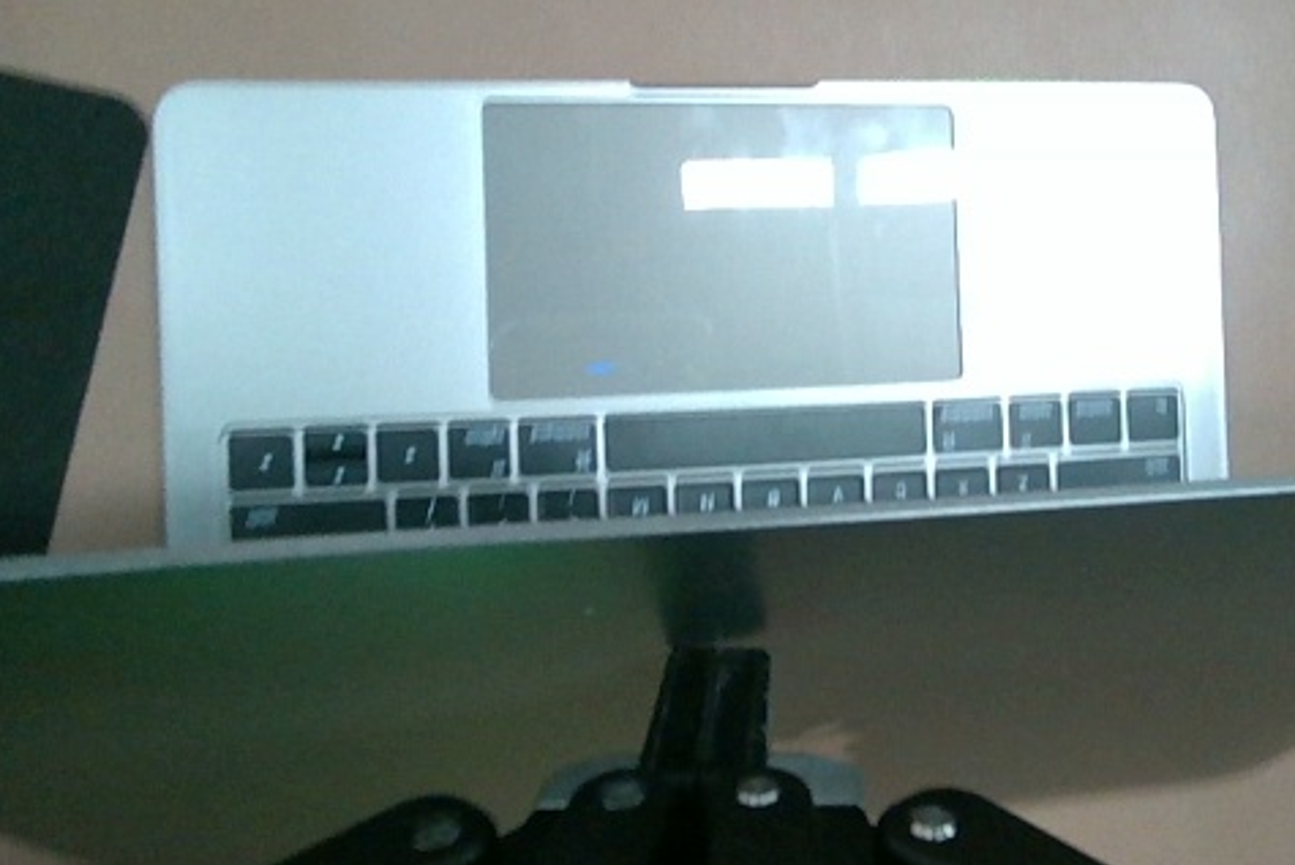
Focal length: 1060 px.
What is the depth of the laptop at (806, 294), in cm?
30.6
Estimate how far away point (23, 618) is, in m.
0.13
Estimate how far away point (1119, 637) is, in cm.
20.5
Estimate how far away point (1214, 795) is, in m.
0.33
